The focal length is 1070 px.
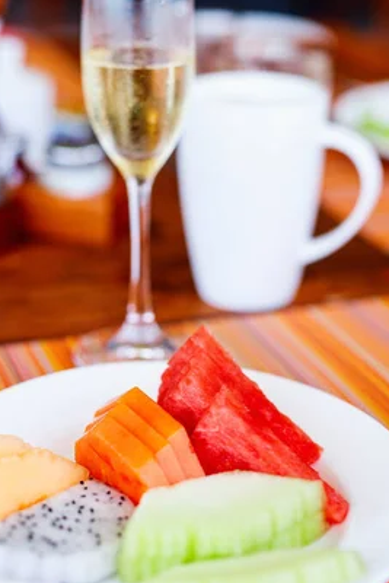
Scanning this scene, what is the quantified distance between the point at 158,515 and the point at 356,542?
0.10 metres

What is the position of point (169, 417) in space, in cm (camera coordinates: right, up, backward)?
(-1, -7, -57)

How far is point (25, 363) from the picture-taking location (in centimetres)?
78

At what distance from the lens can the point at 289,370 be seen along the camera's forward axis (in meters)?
0.79

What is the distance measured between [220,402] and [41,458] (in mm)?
101

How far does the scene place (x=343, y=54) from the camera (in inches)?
71.0

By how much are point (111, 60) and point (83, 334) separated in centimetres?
22

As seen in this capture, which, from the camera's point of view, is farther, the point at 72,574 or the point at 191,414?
the point at 191,414

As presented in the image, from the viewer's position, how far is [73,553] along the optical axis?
0.49 m

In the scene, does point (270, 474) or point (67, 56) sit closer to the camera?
point (270, 474)

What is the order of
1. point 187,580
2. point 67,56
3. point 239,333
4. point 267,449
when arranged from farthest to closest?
point 67,56, point 239,333, point 267,449, point 187,580

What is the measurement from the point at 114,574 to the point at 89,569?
0.05 feet

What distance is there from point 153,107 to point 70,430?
0.25 meters

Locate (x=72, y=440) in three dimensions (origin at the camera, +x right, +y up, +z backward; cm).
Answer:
(-7, -9, -63)

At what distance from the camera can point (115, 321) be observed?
864 mm

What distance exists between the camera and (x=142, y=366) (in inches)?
27.4

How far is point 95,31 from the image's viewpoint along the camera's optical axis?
77cm

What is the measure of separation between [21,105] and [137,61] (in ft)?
1.01

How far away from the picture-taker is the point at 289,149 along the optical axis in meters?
0.86

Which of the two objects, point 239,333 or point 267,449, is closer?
point 267,449

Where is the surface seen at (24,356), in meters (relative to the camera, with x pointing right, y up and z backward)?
(-0.13, -0.05, -0.79)

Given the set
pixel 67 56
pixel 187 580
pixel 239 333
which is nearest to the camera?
pixel 187 580

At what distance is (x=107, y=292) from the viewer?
0.91 meters
